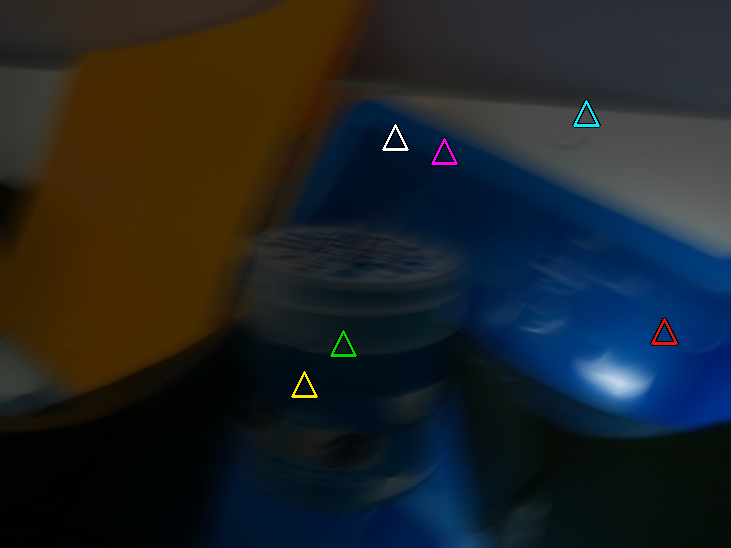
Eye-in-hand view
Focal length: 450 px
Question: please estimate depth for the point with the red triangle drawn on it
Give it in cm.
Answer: roughly 19.9 cm

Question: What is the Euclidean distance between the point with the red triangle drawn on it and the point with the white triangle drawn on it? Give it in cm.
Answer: roughly 14.7 cm

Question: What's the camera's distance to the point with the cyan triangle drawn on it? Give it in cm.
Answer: roughly 23.5 cm

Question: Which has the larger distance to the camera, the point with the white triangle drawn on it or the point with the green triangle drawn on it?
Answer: the point with the white triangle drawn on it

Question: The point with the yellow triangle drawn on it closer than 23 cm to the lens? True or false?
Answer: true

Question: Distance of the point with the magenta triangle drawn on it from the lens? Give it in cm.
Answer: roughly 17.6 cm

